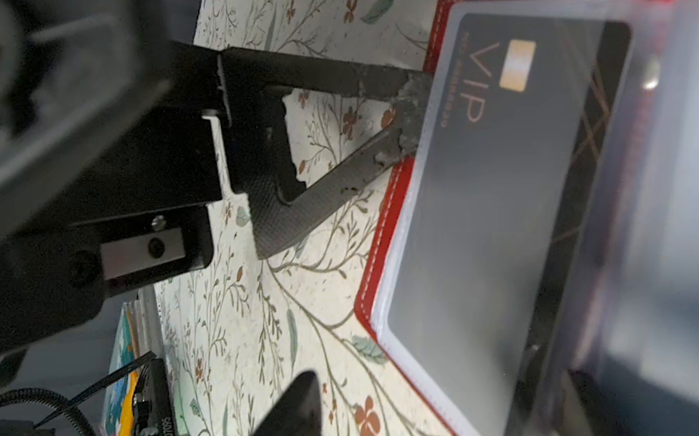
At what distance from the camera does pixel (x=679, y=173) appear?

Around 0.073 metres.

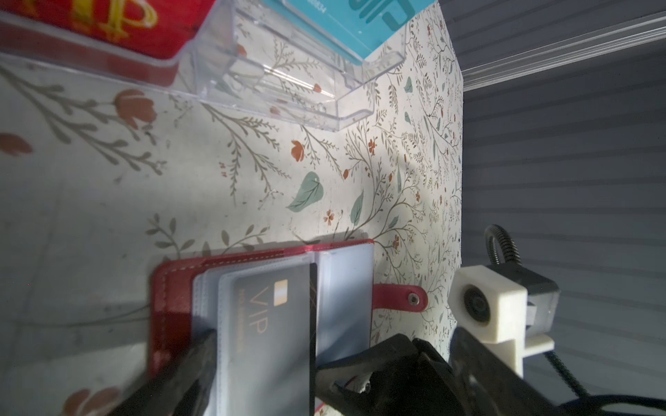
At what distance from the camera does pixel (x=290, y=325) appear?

Around 0.125 metres.

